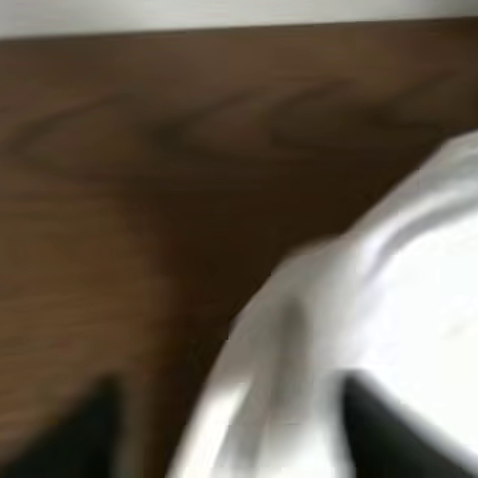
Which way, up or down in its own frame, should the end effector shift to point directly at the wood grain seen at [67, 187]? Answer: down
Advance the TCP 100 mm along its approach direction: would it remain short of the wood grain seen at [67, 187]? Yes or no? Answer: yes
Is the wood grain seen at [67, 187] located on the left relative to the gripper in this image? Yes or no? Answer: yes
